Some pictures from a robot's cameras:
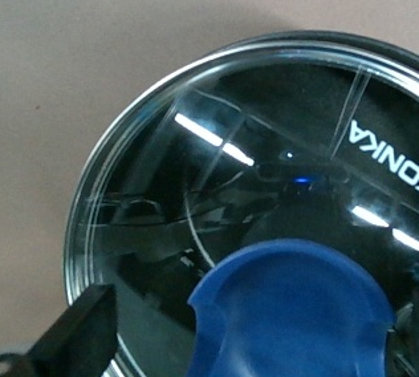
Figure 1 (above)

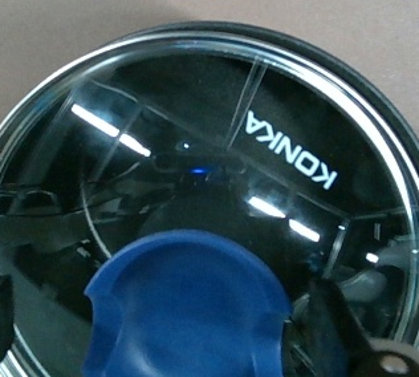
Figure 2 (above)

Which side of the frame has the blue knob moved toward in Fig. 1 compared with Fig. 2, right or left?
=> Right
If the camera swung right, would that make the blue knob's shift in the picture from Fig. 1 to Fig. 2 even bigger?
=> Yes
